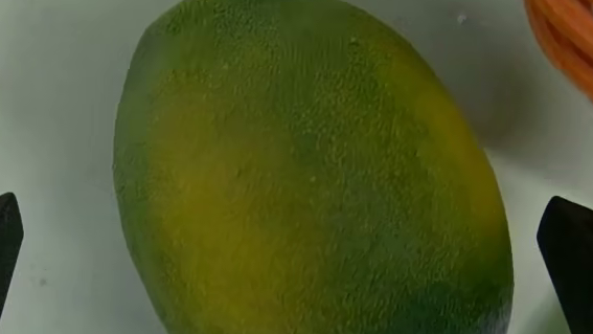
Q1. Which is at a greater distance from the camera, the surface at [261, 164] or the surface at [140, 14]?
A1. surface at [140, 14]

Q2. What's the depth to the fruit at [308, 203]? Give it in cm. Leave out the unit.
A2. 10.0

Q3. For this photo, is the surface at [393, 17] or the surface at [414, 146] closer to the camera?
A3. surface at [414, 146]

Q4. Could you estimate how far the surface at [220, 177] is from the camera? Give it in cm. Leave out the unit.
A4. 10.3

Q5. What depth would a depth sensor at the camera report for the surface at [437, 135]? Give it in cm. Leave out the unit.
A5. 10.6

Q6. Could you check if the surface at [286, 254] is closer to the camera than 4.8 centimetres? Return a boolean.
A6. false

